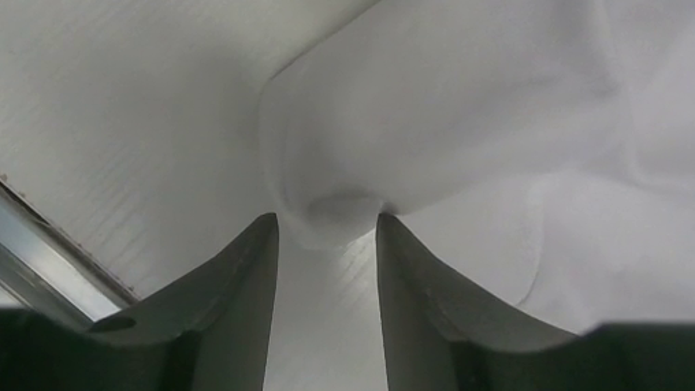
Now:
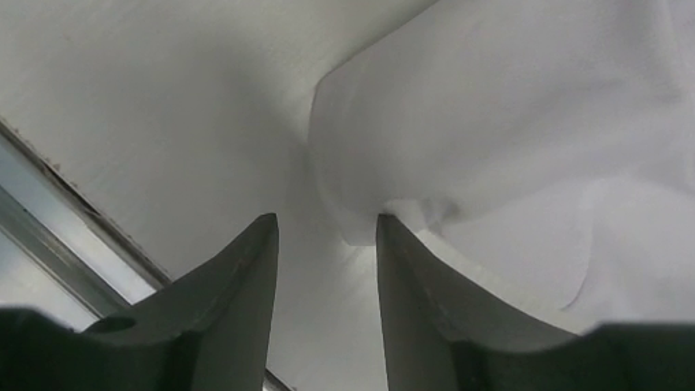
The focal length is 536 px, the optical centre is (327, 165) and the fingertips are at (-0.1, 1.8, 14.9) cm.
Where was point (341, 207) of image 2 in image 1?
[288, 209]
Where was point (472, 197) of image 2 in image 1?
[409, 195]
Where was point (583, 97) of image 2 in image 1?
[520, 93]
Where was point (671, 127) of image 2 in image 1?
[608, 122]
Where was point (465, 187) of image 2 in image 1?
[402, 185]
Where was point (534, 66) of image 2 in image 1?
[472, 64]
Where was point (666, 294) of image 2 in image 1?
[623, 289]
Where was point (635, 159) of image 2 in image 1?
[577, 153]
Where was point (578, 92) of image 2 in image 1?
[515, 88]
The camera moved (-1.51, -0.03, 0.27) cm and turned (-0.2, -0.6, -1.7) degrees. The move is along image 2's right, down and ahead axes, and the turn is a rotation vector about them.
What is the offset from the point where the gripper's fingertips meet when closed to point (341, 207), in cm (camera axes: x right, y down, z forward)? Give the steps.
Match in image 1: (288, 209)
Lens distortion: small
Corrected for the turn = (288, 209) rotated by (0.2, 0.6, 1.7) degrees = (292, 206)
Disparity in x = 292 − 341 = -49 px
Pixels from centre = 292 − 327 = -35 px
Depth = (focal length × move right − pixels from centre × move ahead) ÷ disparity = (536 × (-1.51) − (-35) × 0.27) ÷ (-49) = (-809.36 − (-9.45)) ÷ (-49) = -799.91 ÷ (-49) = 16.3 cm
Right of the camera = (x − centre x) × depth ÷ focal length = (341 − 327) × 16.3 ÷ 536 = 0.4 cm
Down from the camera = (y − centre y) × depth ÷ focal length = (207 − 165) × 16.3 ÷ 536 = 1.3 cm
Offset = (right, down, depth) − fingertips = (0.4, 1.3, 16.3) − (-0.1, 1.8, 14.9) = (0.5, -0.5, 1.4) cm
Between the fingers? maybe
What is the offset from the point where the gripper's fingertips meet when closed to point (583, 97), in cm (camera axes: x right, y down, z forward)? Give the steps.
Match in image 1: (520, 93)
Lens distortion: small
Corrected for the turn = (520, 93) rotated by (0.2, 0.6, 1.7) degrees = (529, 97)
Disparity in x = 529 − 583 = -54 px
Pixels from centre = 529 − 327 = 202 px
Depth = (focal length × move right − pixels from centre × move ahead) ÷ disparity = (536 × (-1.51) − 202 × 0.27) ÷ (-54) = (-809.36 − 54.54) ÷ (-54) = -863.9 ÷ (-54) = 16.0 cm
Right of the camera = (x − centre x) × depth ÷ focal length = (583 − 327) × 16.0 ÷ 536 = 7.6 cm
Down from the camera = (y − centre y) × depth ÷ focal length = (97 − 165) × 16.0 ÷ 536 = -2.0 cm
Offset = (right, down, depth) − fingertips = (7.6, -2.0, 16.0) − (-0.1, 1.8, 14.9) = (7.7, -3.8, 1.1) cm
Between the fingers? no
